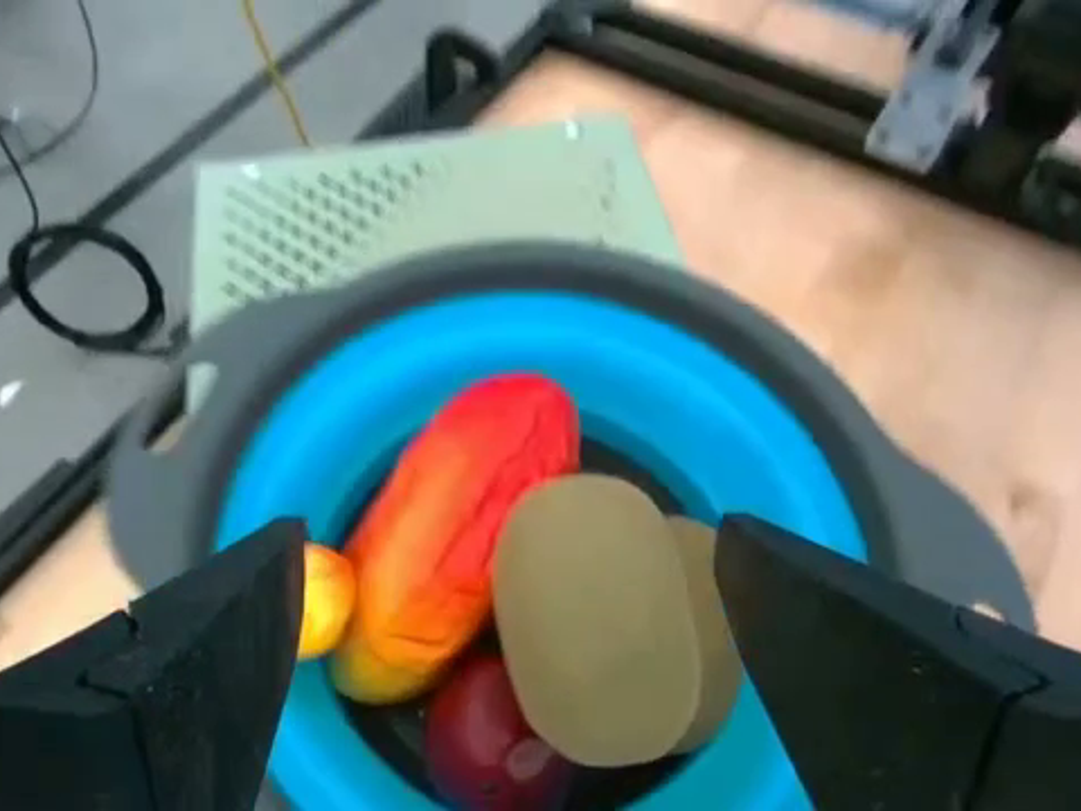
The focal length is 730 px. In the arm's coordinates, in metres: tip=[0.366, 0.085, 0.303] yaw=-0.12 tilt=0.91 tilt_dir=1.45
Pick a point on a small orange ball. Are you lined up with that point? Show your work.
Small orange ball: at (327, 564)
Spot straight below the gripper: (476, 690)
Offset right in the image ≈ -0.042 m
Offset up in the image ≈ 0.030 m
Image right, in the arm's axes = (cos(yaw), sin(yaw)) = (cos(-0.12), sin(-0.12)) = (0.993, -0.120)
Image up, in the arm's axes = (-sin(yaw), cos(yaw)) = (0.120, 0.993)
Move = offset right × image right + offset up × image up = -0.042 × (0.993, -0.120) + 0.030 × (0.120, 0.993) = (-0.038, 0.035) m
Goal = tip + move = (0.366, 0.085) + (-0.038, 0.035) = (0.328, 0.120) m
Distance to move = √((-0.038)² + 0.035²) = 0.052 m
Lined up (within 0.02 m)? 0.052 ≥ 0.02, so no
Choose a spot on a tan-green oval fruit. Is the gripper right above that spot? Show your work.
Tan-green oval fruit: at (606, 618)
Spot straight below the gripper: (476, 690)
Offset right in the image ≈ 0.028 m
Offset up in the image ≈ 0.005 m
Image right, in the arm's axes = (cos(yaw), sin(yaw)) = (cos(-0.12), sin(-0.12)) = (0.993, -0.120)
Image up, in the arm's axes = (-sin(yaw), cos(yaw)) = (0.120, 0.993)
Move = offset right × image right + offset up × image up = 0.028 × (0.993, -0.120) + 0.005 × (0.120, 0.993) = (0.028, 0.002) m
Goal = tip + move = (0.366, 0.085) + (0.028, 0.002) = (0.394, 0.087) m
Distance to move = √(0.028² + 0.002²) = 0.028 m
Lined up (within 0.02 m)? 0.028 ≥ 0.02, so no
